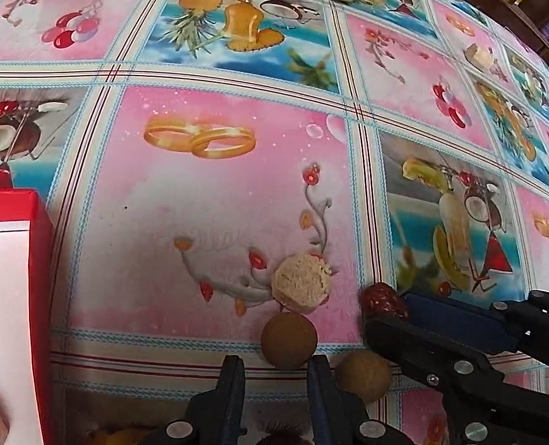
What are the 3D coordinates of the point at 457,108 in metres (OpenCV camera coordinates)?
(0.152, -0.103, 0.246)

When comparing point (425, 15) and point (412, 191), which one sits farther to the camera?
point (425, 15)

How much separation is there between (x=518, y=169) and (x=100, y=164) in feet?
1.05

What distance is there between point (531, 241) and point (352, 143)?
17.1 cm

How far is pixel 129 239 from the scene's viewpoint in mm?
129

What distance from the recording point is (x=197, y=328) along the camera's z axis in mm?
122

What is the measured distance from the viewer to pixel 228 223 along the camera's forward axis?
14.4 cm

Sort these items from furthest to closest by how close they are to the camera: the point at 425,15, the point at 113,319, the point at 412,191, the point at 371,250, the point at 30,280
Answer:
the point at 425,15, the point at 412,191, the point at 371,250, the point at 113,319, the point at 30,280

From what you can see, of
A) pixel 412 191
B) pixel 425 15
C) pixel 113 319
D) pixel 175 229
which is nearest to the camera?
pixel 113 319

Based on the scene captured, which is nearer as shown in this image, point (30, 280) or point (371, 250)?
point (30, 280)

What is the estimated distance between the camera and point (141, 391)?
0.348 ft

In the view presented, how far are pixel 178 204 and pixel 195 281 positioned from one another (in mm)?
35

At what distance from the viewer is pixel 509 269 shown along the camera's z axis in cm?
19.1

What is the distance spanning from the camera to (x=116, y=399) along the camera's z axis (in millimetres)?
102

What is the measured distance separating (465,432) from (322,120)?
6.53 inches

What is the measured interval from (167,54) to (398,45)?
0.20m

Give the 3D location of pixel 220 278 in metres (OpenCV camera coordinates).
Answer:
(-0.022, 0.022, 0.133)

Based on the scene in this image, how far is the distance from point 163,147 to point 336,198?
8.7 cm

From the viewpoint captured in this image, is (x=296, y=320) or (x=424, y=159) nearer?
(x=296, y=320)

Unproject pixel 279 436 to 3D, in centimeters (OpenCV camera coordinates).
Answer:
(0.2, 8.3, 11.2)

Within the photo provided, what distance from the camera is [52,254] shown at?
0.382ft

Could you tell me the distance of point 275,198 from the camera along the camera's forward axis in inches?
6.13

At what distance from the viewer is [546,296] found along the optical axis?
0.12 metres
